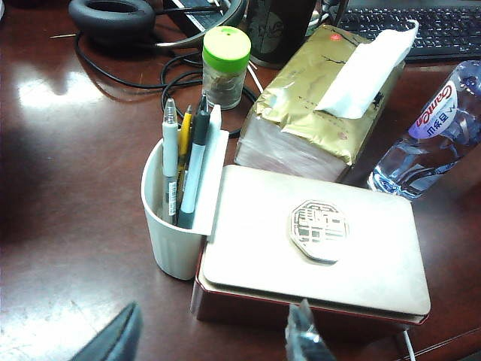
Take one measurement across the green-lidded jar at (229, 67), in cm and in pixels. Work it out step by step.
Real span ~ 4.5 cm
Endpoints: (204, 65), (246, 69)
Span in the image = sqrt((246 - 204)**2 + (69 - 65)**2) = 42 px
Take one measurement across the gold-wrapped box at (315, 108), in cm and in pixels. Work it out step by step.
Real span ~ 10.3 cm
Endpoints: (269, 84), (368, 136)
Span in the image = sqrt((368 - 269)**2 + (136 - 84)**2) = 112 px
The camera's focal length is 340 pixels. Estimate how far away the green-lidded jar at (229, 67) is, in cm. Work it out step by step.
Distance from the camera = focal length * real span / span in the image = 340 * 4.5 / 42 = 36.4 cm
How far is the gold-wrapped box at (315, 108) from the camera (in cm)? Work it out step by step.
Distance from the camera = focal length * real span / span in the image = 340 * 10.3 / 112 = 31.3 cm
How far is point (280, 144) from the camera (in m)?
0.314
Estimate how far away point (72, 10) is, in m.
0.400
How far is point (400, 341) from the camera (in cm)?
29.9
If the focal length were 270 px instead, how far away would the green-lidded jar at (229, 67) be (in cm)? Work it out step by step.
Distance from the camera = focal length * real span / span in the image = 270 * 4.5 / 42 = 28.9 cm
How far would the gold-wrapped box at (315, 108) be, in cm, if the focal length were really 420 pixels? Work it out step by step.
Distance from the camera = focal length * real span / span in the image = 420 * 10.3 / 112 = 38.6 cm
